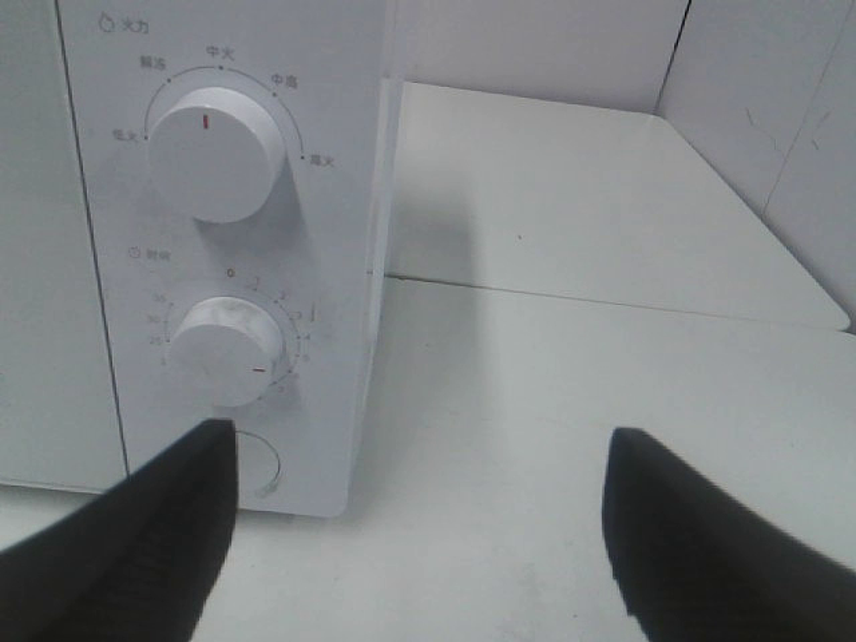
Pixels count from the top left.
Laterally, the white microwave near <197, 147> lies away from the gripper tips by 6 centimeters left.
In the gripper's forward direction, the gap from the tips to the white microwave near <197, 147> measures 10 centimeters.
